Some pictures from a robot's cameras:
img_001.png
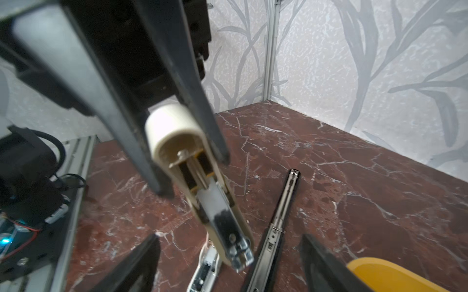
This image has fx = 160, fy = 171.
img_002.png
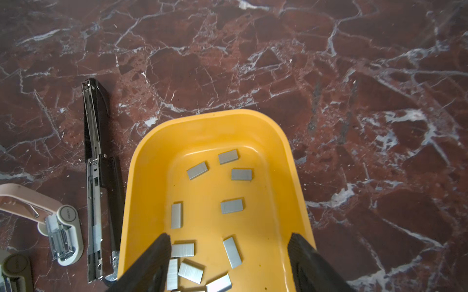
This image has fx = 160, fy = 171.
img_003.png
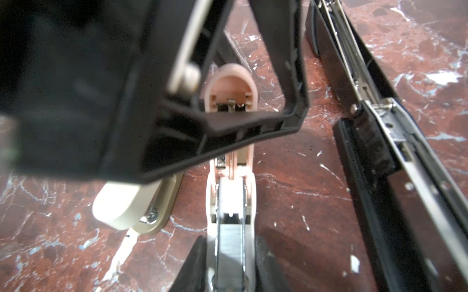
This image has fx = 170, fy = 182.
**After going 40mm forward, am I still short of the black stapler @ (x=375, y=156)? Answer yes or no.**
No

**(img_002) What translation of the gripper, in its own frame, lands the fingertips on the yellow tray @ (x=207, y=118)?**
Head 21mm to the left, 30mm up and 119mm forward.

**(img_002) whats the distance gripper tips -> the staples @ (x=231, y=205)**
Distance is 111mm.

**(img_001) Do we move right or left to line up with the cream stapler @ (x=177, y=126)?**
It's left for the cream stapler @ (x=177, y=126).

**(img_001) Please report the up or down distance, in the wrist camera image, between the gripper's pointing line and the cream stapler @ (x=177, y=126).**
Target offset 67mm up.

